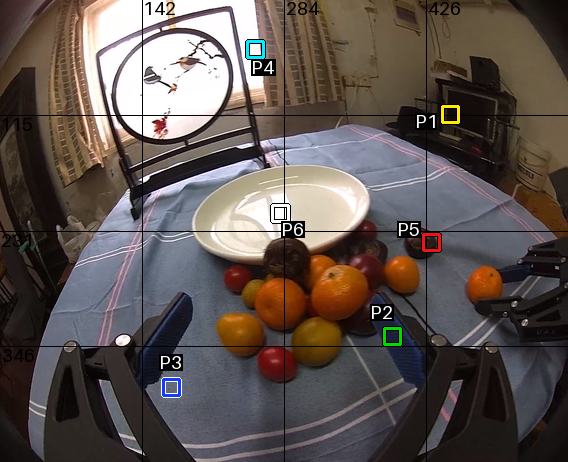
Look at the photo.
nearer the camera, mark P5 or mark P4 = Mark P5
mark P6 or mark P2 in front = Mark P2
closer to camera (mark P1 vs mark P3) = Mark P3
